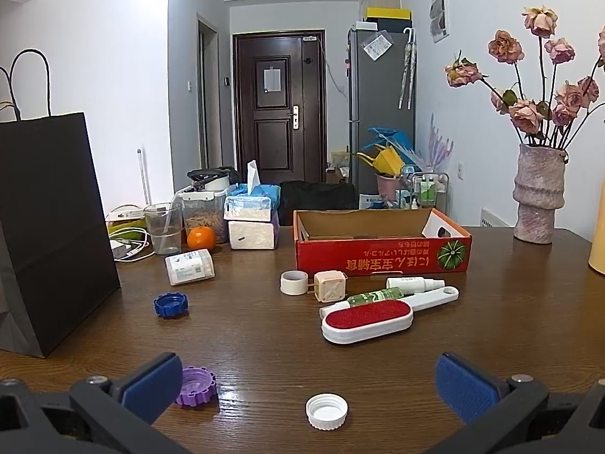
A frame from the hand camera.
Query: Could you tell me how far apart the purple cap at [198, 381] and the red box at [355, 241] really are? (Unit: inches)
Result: 14.8 inches
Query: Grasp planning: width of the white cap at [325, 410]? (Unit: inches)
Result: 1.6 inches
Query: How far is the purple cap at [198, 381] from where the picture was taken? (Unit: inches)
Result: 16.6 inches
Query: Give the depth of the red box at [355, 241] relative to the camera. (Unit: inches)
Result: 27.2 inches
